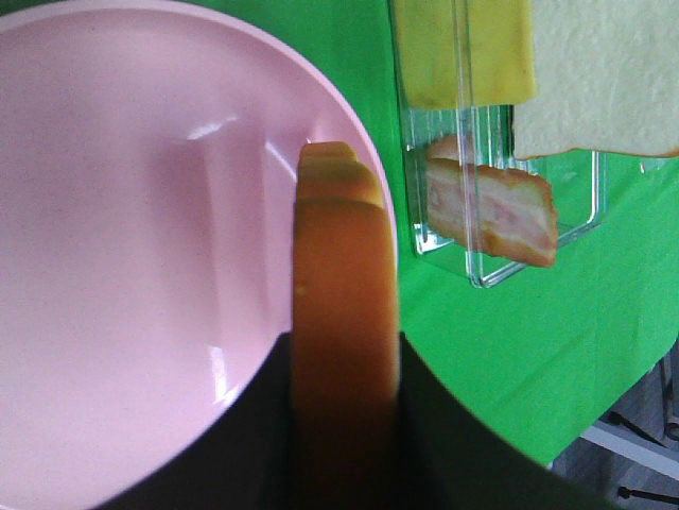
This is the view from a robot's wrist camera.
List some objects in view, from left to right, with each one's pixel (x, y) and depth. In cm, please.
- pink plate: [149, 150], 19.1 cm
- white bread slice: [345, 364], 8.2 cm
- meat slice: [515, 211], 23.6 cm
- clear plastic container: [576, 179], 34.7 cm
- white bread slice: [607, 71], 29.5 cm

